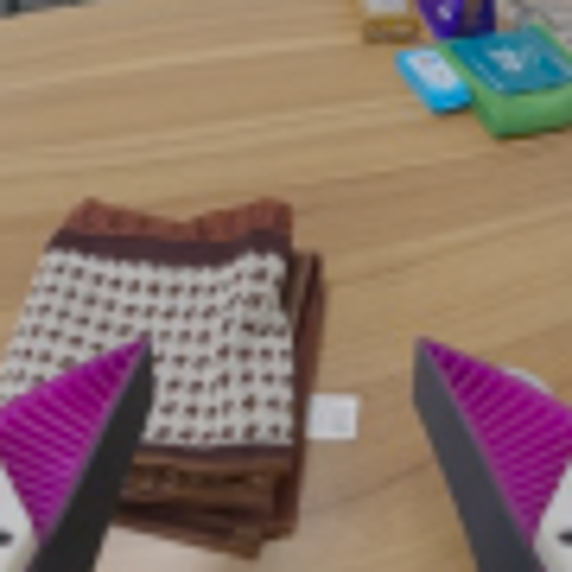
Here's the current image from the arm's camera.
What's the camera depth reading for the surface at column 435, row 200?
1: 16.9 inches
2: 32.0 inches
1
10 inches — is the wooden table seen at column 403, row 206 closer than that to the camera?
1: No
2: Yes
1
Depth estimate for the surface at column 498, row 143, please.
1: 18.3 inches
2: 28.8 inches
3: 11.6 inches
1
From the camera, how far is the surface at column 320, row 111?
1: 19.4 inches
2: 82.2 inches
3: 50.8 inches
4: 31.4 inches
1
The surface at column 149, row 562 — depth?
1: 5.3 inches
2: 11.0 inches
2
